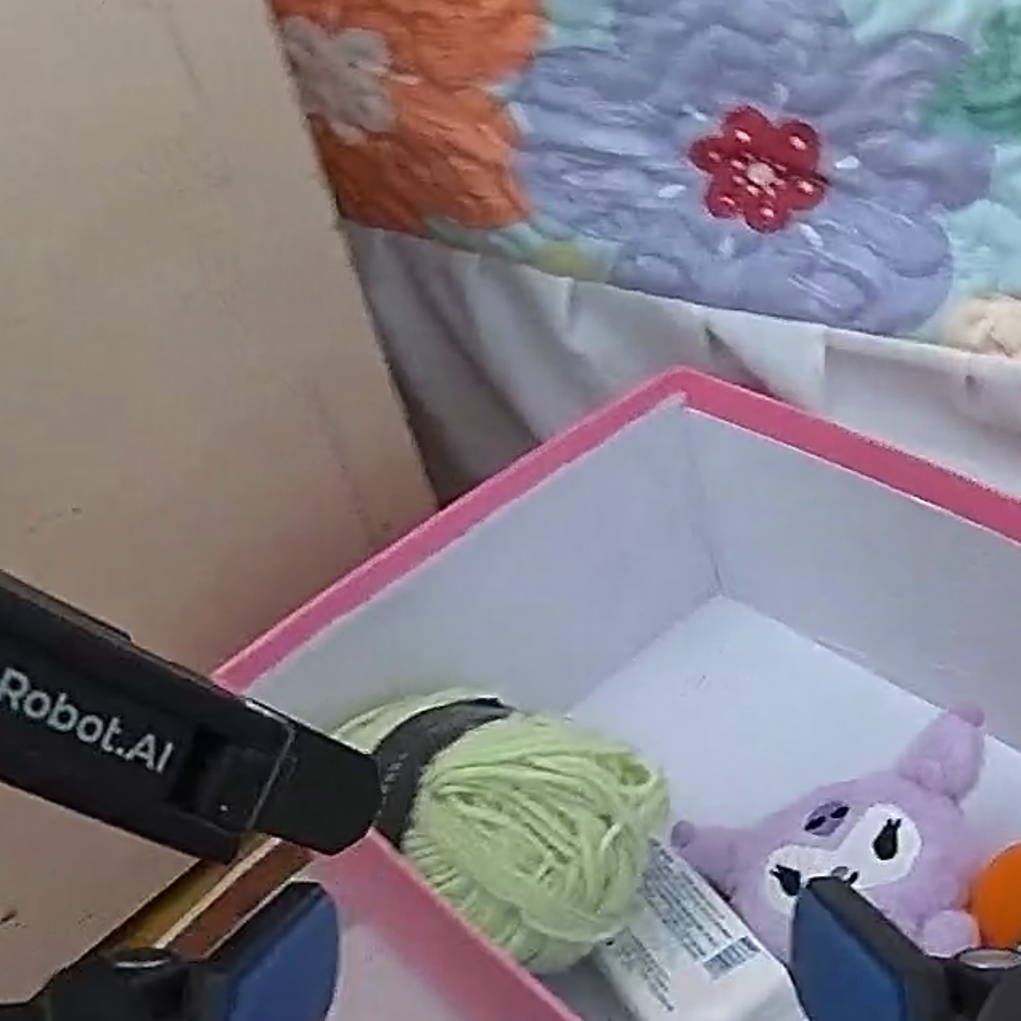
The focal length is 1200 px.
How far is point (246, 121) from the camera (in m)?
0.353
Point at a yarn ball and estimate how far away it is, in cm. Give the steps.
Location: (536, 815)
Endpoints: (416, 785), (639, 885)
Apparent size = √((639 - 416)² + (885 - 785)²) = 244 px
True size ≈ 6.8 cm
Depth = focal length × true size / apparent size = 1200 × 6.8 / 244 = 33.4 cm
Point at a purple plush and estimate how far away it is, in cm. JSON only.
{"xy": [893, 830], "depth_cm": 33.8}
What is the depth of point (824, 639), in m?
0.457
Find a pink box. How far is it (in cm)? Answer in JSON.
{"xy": [714, 576], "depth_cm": 49.2}
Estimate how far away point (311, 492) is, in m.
0.427
